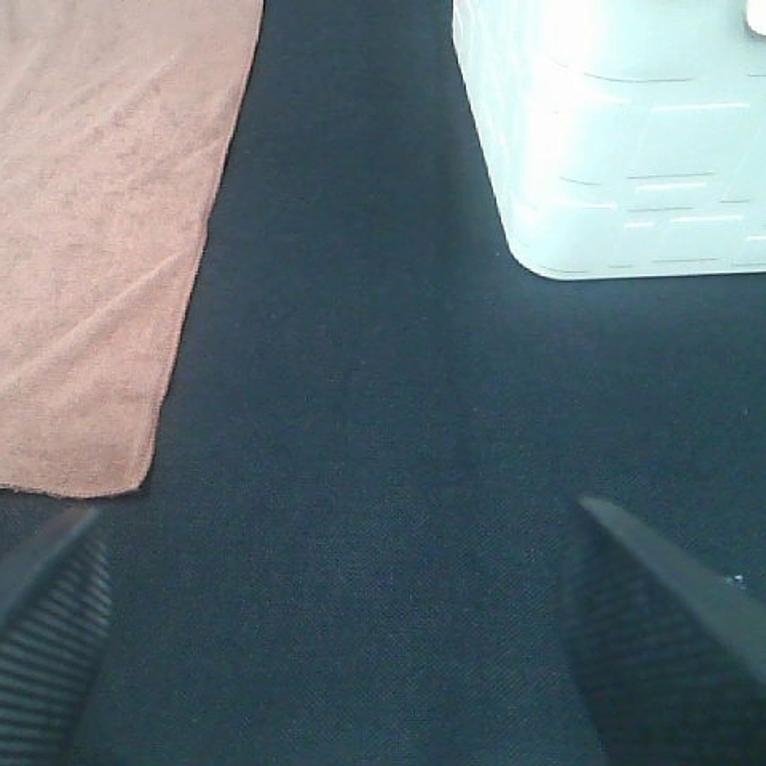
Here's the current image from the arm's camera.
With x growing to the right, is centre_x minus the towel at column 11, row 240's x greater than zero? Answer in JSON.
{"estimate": "yes"}
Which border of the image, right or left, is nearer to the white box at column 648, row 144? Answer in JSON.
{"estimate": "right"}
